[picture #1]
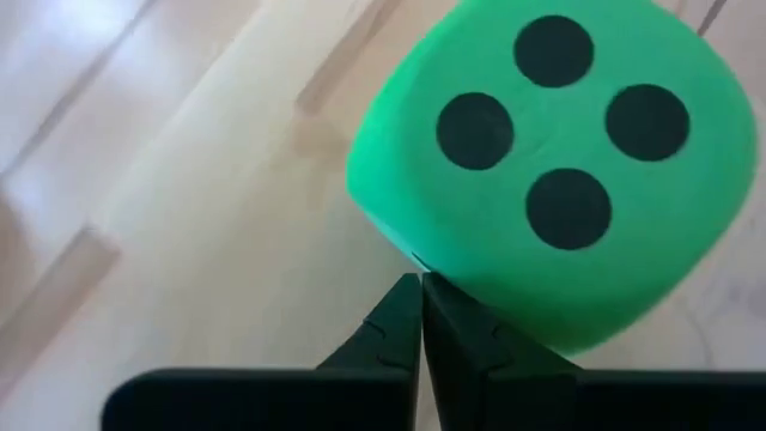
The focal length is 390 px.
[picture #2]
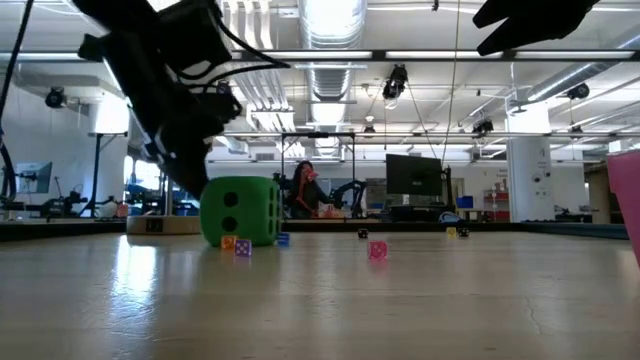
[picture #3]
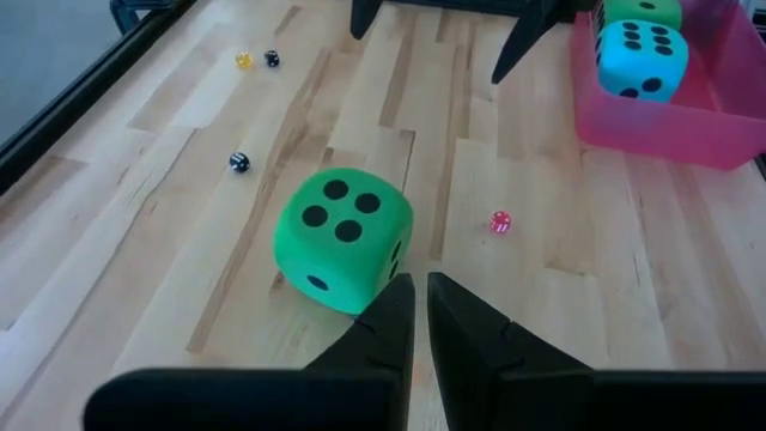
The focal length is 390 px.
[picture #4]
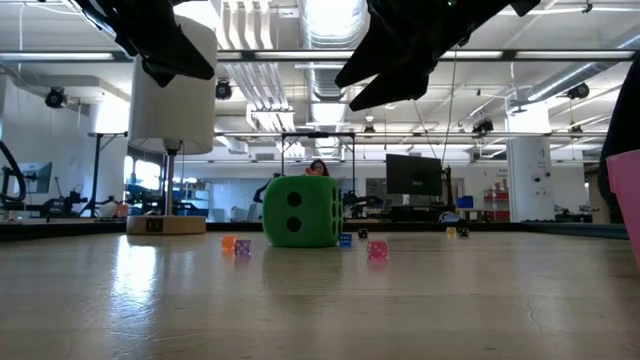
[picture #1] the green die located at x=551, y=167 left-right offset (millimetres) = right 25
